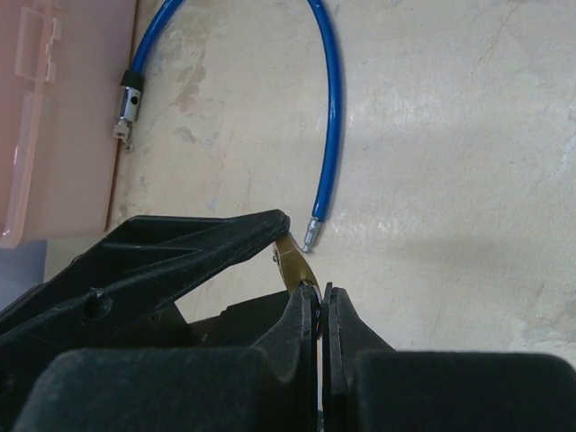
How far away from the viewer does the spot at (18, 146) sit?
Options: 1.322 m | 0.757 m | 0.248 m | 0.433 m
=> 0.433 m
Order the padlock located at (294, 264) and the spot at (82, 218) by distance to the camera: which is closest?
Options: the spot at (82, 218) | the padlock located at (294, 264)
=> the padlock located at (294, 264)
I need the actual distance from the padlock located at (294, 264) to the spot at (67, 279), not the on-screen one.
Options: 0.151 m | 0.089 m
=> 0.089 m
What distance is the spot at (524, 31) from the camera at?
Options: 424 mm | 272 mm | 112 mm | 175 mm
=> 272 mm
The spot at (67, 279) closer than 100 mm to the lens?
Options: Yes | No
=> No
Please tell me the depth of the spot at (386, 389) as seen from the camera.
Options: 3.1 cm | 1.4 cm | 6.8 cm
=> 3.1 cm
